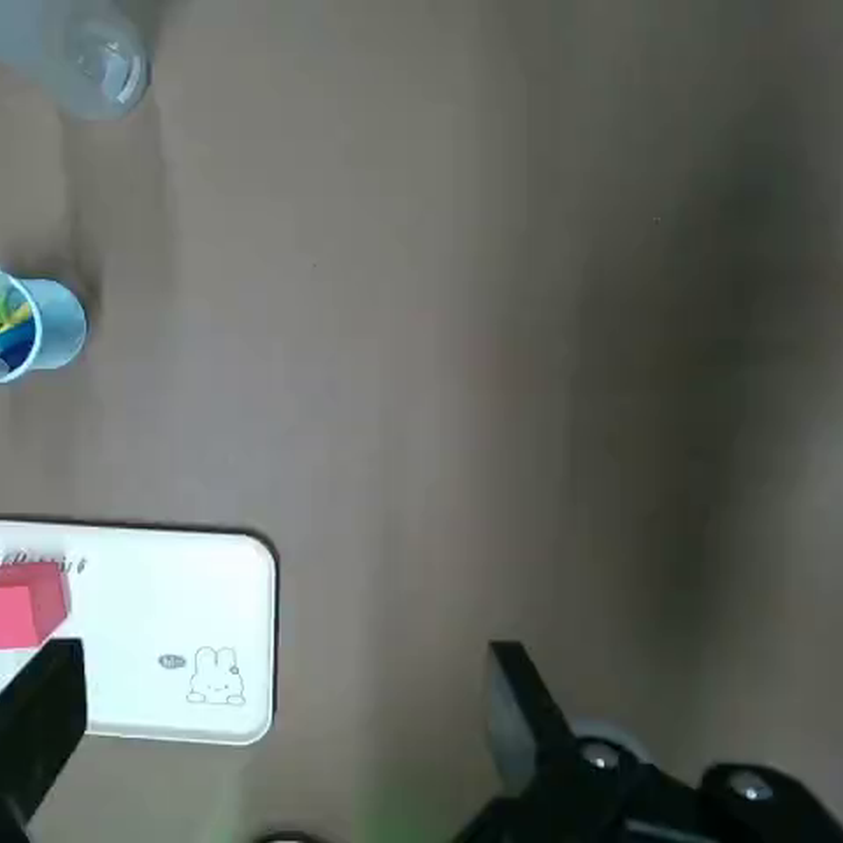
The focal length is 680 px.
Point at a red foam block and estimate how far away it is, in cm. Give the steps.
Location: (16, 605)
Endpoints: (12, 566), (24, 646)
Span in the image = √((24 - 12)² + (646 - 566)²) = 81 px
Real span ≈ 7.6 cm
Distance = focal length · real span / span in the image = 680 · 7.6 / 81 = 63.8 cm
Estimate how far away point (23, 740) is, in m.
0.11
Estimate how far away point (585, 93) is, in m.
0.56
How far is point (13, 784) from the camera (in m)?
0.11
